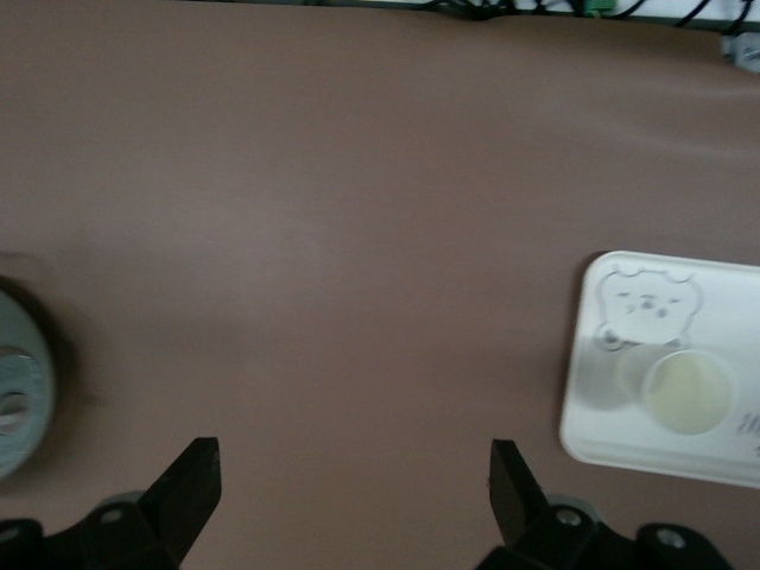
Side of the tray at 590,356 with respect to the end effector: left or right?
A) right B) left
A) right
How far into the scene is the tray at 590,356, counting from the camera?
A) 891 millimetres B) 479 millimetres
B) 479 millimetres
